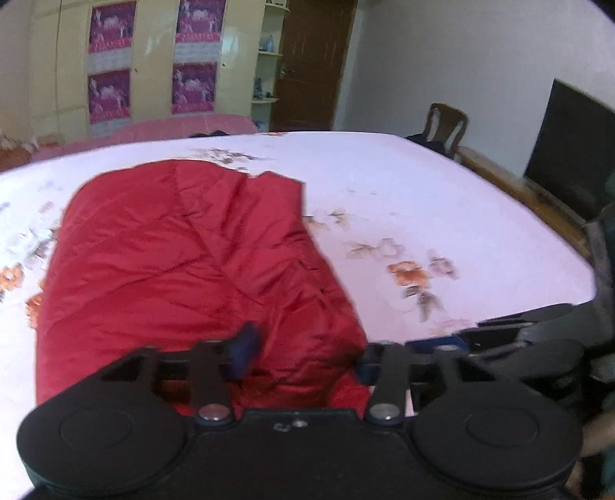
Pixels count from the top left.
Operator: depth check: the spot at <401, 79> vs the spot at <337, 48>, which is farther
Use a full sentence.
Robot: Between the spot at <401, 79> and the spot at <337, 48>, the more distant from the lens is the spot at <337, 48>.
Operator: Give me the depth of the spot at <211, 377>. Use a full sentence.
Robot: The distance from the camera to the spot at <211, 377> is 0.08 metres.
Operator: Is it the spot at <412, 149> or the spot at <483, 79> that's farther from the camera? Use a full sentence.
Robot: Between the spot at <412, 149> and the spot at <483, 79>, the one lying at greater depth is the spot at <483, 79>.
